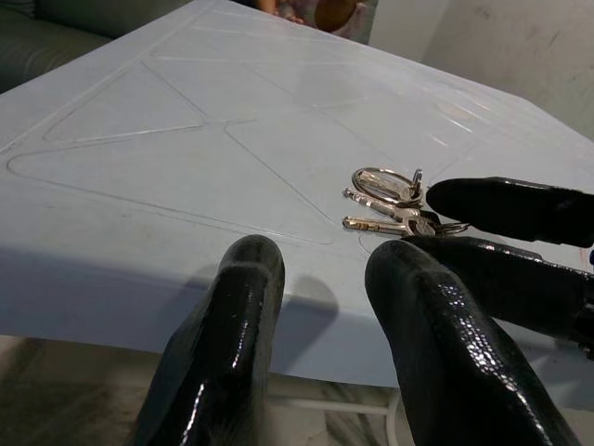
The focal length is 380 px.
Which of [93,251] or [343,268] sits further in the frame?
[343,268]

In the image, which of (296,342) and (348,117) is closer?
(296,342)

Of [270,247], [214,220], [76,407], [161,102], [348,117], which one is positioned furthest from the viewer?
[76,407]

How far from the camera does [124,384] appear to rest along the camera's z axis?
0.845 metres

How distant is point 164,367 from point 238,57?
0.385 meters

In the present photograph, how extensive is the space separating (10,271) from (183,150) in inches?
3.94

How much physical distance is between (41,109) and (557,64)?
130.6 cm

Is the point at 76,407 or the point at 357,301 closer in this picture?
the point at 357,301

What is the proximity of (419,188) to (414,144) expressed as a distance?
0.112 m

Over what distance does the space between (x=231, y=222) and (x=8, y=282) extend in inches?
3.00

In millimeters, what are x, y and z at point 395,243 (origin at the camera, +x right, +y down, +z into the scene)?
(24, 5, 97)

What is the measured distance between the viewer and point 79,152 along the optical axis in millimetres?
163

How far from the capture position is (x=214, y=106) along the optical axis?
10.12 inches

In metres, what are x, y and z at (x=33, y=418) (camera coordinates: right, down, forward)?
(-0.546, 0.397, 0.768)

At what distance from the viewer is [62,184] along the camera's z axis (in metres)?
0.143

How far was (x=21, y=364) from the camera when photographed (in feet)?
2.678

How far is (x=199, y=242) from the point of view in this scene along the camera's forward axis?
140 millimetres

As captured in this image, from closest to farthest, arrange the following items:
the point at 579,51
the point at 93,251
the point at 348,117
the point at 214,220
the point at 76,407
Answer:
the point at 93,251 < the point at 214,220 < the point at 348,117 < the point at 76,407 < the point at 579,51

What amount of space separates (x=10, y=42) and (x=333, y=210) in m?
1.143

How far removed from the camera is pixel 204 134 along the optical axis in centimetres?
21.7

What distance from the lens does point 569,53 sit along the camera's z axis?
104.8 centimetres

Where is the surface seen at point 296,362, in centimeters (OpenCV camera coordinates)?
(-0.2, 5.2, 14.1)

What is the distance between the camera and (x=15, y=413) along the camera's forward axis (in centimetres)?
76.6
